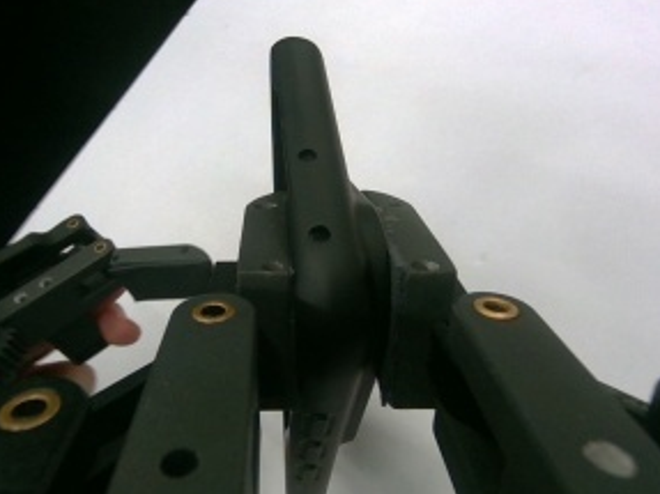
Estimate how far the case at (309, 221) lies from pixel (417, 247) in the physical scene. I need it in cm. about 1.9 cm
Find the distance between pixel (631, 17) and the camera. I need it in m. about 0.278 m
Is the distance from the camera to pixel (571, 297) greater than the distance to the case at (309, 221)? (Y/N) Y
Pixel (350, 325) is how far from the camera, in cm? about 8.1 cm
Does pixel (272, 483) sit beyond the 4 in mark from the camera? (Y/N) Y
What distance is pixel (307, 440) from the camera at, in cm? about 9.8 cm
